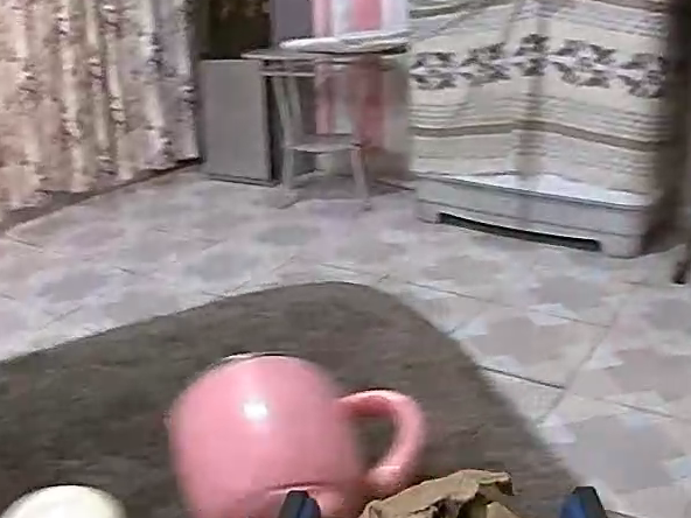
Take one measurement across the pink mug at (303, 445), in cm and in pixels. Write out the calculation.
Actual size ≈ 10.6 cm
Edges: (174, 465), (425, 428)
Size in pixels = √((425 − 174)² + (465 − 428)²) = 254 px
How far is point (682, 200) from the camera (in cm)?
213.0
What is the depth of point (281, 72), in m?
2.511
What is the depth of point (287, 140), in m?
2.633
